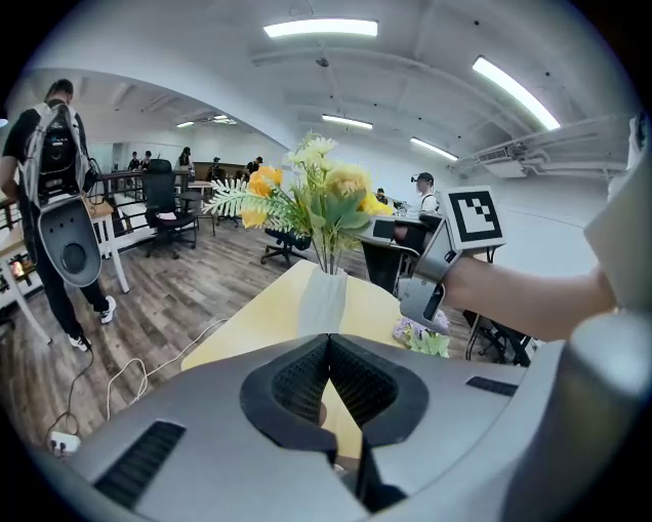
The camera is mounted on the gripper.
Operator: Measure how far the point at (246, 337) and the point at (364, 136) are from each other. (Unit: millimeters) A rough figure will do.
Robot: I get 6103mm.
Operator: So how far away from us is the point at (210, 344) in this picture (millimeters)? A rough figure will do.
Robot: Roughly 287mm.
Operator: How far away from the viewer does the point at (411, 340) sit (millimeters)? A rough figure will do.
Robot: 381mm from the camera.
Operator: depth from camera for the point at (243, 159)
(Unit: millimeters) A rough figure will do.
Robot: It's about 5089mm away.
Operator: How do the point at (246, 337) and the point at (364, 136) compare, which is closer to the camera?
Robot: The point at (246, 337) is closer.
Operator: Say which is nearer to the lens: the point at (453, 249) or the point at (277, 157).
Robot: The point at (453, 249) is nearer.
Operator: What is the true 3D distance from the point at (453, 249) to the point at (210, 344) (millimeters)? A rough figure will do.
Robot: The distance is about 461mm.
